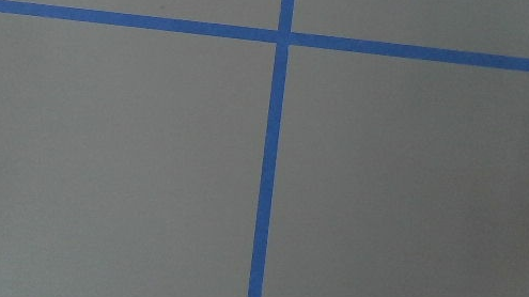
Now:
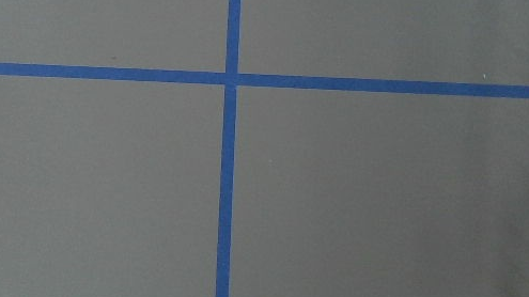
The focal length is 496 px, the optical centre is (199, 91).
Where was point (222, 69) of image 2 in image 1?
[275, 27]
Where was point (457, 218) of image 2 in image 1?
[512, 199]
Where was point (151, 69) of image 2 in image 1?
[199, 22]
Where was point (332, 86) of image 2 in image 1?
[391, 52]
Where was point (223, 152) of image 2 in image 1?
[270, 113]
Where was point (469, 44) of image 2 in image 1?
out of view
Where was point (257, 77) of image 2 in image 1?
[311, 37]
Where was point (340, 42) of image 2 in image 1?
[402, 6]
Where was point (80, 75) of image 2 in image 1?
[125, 23]
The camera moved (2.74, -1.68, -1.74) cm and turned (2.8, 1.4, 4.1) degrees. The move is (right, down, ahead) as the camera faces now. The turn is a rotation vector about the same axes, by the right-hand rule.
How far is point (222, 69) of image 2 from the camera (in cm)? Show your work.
Same point in image 1: (275, 27)
Lens distortion: small
Without the rotation = (275, 27) rotated by (-2.8, -1.4, -4.1) degrees = (258, 47)
Parallax in x = 258 - 222 = 36 px
Pixels from centre = 258 - 199 = 59 px
Depth = (focal length × move right - pixels from centre × move ahead) / parallax = (496 × 2.74 - 59 × (-1.74)) / 36 = (1359.04 - (-102.66)) / 36 = 1461.7 / 36 = 40.6 cm
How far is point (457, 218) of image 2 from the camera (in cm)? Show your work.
Same point in image 1: (512, 199)
Lens distortion: small
Without the rotation = (512, 199) rotated by (-2.8, -1.4, -4.1) degrees = (506, 201)
Parallax in x = 506 - 457 = 49 px
Pixels from centre = 506 - 199 = 307 px
Depth = (focal length × move right - pixels from centre × move ahead) / parallax = (496 × 2.74 - 307 × (-1.74)) / 49 = (1359.04 - (-534.18)) / 49 = 1893.22 / 49 = 38.6 cm
